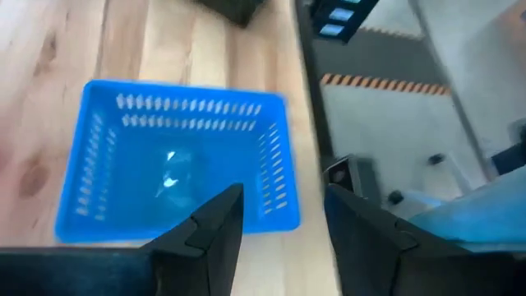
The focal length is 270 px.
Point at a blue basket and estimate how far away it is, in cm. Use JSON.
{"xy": [173, 141], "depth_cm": 25.5}
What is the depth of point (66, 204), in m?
0.16
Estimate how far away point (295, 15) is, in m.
0.38
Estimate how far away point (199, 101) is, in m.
0.23
